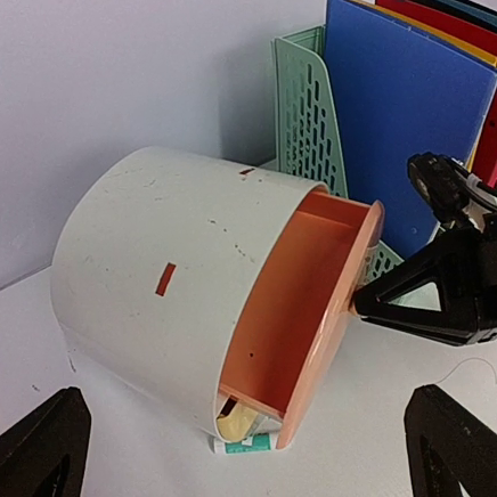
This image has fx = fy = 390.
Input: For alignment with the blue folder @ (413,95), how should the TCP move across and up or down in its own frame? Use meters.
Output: Right 0.165 meters, up 0.048 meters.
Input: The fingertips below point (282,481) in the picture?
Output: No.
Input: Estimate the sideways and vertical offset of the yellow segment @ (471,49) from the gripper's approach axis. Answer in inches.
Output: Right 8.1 inches, up 4.0 inches.
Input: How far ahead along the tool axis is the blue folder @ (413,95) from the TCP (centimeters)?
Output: 30.7 centimeters.
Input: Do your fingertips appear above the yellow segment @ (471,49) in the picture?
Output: No.
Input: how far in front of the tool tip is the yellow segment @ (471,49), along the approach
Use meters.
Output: 0.271 meters.
